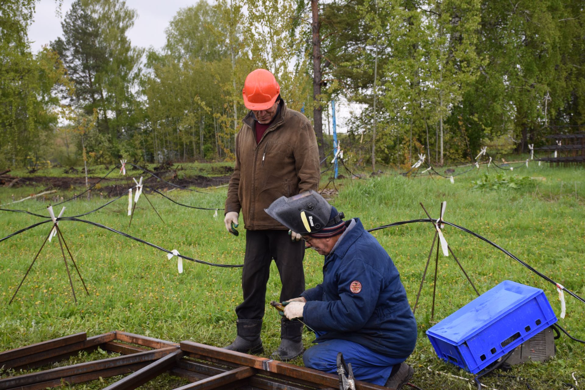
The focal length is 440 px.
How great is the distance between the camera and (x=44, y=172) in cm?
2523

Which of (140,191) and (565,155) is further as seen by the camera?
(565,155)

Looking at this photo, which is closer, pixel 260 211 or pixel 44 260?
pixel 260 211

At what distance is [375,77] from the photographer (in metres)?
18.4

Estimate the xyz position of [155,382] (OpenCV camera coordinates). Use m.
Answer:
(-1.07, 1.45, 3.42)

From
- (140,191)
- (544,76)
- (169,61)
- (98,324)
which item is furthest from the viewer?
(169,61)

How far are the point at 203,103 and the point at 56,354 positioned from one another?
13751 mm

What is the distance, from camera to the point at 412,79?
20.3m

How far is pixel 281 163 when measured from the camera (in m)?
3.59

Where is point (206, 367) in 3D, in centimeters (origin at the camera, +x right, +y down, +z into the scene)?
(-68, 135, 345)

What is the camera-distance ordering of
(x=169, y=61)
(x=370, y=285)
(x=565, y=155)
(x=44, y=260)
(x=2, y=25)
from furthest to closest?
1. (x=169, y=61)
2. (x=565, y=155)
3. (x=2, y=25)
4. (x=44, y=260)
5. (x=370, y=285)

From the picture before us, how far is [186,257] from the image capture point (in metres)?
4.85

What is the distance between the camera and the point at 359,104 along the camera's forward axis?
25.9 m

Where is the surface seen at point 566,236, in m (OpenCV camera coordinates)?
(4.32, 0.66, 6.94)

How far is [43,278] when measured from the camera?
570cm

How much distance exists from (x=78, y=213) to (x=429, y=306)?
28.6 ft

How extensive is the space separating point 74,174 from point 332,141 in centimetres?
1478

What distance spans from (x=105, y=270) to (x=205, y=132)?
35903 millimetres

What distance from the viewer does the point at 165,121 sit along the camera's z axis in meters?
39.8

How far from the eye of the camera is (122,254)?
673 cm

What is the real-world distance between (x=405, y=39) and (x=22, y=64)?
15866mm

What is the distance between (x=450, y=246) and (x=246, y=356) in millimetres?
4559
